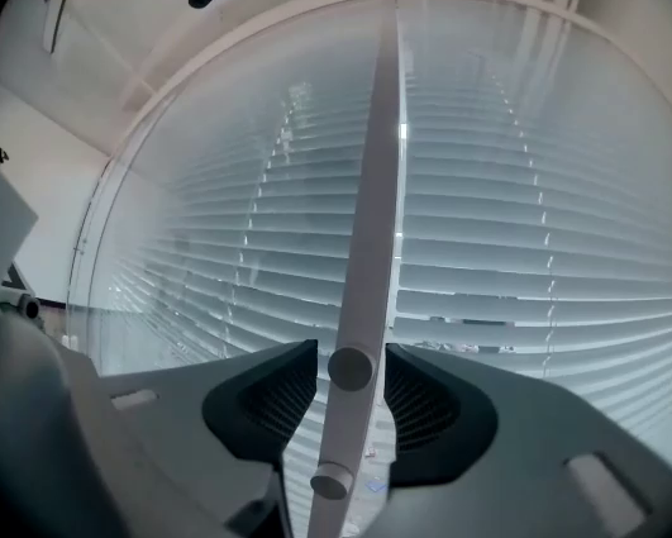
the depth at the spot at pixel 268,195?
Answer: Roughly 253 mm
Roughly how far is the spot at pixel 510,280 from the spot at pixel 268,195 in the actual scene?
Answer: Roughly 307 mm
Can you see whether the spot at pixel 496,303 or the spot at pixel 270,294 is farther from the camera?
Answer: The spot at pixel 270,294
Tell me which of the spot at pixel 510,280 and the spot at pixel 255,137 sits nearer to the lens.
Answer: The spot at pixel 510,280
